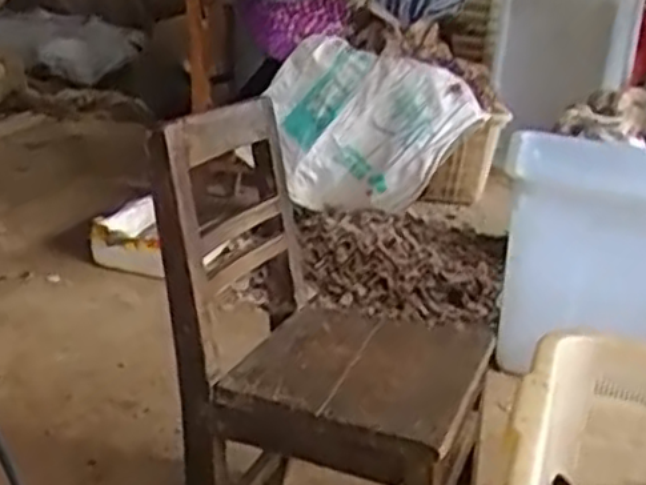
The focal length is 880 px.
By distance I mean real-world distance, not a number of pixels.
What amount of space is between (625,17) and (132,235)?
1787 mm

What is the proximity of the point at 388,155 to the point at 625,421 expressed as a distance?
3.438ft

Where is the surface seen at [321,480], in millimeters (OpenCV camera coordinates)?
(-2, 320, 1181)

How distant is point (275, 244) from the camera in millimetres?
1060

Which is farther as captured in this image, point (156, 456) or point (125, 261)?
point (125, 261)

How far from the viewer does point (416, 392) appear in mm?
876

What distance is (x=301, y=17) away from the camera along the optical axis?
1943 mm

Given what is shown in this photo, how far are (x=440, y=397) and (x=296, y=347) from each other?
191 millimetres

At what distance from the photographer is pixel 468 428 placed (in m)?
0.964

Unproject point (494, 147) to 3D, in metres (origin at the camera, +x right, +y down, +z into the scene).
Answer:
(0.450, -0.249, 2.306)

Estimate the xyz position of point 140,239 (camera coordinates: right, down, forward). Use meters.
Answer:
(-0.361, -0.007, 1.731)

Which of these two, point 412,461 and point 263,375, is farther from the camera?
point 263,375

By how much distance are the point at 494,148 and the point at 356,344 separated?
1398mm

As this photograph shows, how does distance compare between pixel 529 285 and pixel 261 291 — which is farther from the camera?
pixel 261 291

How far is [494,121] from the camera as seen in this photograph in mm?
2304

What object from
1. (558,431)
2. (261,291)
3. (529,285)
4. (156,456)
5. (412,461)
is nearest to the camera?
(412,461)

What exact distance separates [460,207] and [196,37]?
2.711 ft

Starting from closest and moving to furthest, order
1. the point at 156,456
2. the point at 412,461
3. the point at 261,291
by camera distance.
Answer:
1. the point at 412,461
2. the point at 156,456
3. the point at 261,291

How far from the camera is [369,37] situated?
1964 mm

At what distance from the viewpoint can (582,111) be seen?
6.294ft

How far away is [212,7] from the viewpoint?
2190 millimetres

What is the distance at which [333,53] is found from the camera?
194.5 centimetres

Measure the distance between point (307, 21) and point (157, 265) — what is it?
2.150ft
